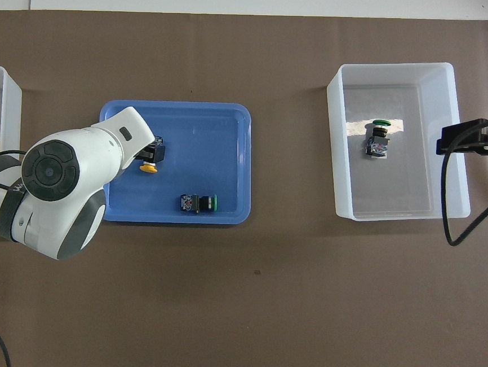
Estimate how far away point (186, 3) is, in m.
0.936
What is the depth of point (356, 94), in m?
0.898
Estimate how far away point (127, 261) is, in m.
0.852
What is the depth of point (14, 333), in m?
0.817
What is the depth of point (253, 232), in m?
0.861
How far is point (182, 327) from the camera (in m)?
0.830
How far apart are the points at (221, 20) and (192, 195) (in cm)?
42.7
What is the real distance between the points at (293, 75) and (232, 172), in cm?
27.5
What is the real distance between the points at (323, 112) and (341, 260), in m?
0.336
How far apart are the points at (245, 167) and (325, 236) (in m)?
0.237
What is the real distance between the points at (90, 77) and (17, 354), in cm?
62.4
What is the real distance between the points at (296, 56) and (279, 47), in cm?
4.6
